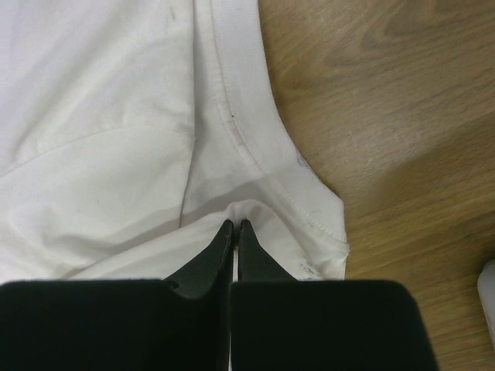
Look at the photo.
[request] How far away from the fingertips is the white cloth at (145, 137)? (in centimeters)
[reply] About 7.0 cm.
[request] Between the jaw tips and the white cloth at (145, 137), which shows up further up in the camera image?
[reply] The white cloth at (145, 137).
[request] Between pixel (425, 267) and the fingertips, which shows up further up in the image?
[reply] The fingertips.
